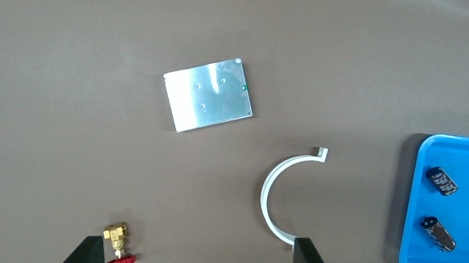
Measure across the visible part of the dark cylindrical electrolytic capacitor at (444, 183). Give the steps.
Real size: about 5.4 cm
Edge pixels: (431, 168), (452, 193)
Apparent size = sqrt((452 - 431)^2 + (193 - 168)^2) = 33 px
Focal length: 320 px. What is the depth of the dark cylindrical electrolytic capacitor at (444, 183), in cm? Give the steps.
Depth = focal length * real size / apparent size = 320 * 5.4 / 33 = 52.4 cm
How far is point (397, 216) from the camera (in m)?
0.602
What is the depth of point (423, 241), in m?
0.603
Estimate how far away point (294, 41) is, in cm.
56.8
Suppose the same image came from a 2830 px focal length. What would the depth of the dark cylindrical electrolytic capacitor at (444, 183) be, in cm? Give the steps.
Depth = focal length * real size / apparent size = 2830 * 5.4 / 33 = 463.1 cm
